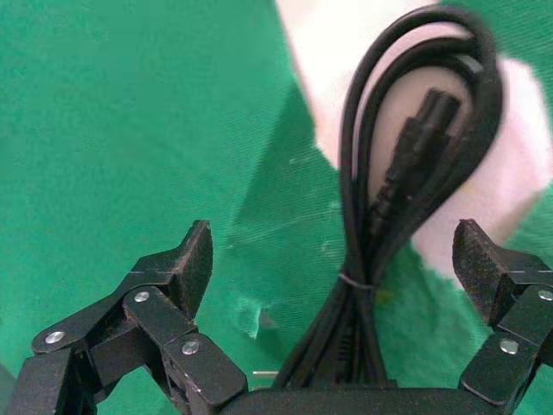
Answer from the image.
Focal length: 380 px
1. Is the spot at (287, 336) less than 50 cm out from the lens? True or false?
true
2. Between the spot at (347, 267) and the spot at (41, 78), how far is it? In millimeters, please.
I'd say 227 mm.
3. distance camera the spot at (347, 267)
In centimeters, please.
Roughly 17.4 cm from the viewpoint.
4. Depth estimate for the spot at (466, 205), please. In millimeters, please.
Looks like 160 mm.
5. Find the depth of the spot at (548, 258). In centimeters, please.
Close to 14.9 cm.
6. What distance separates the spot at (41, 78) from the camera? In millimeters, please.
The spot at (41, 78) sits about 253 mm away.
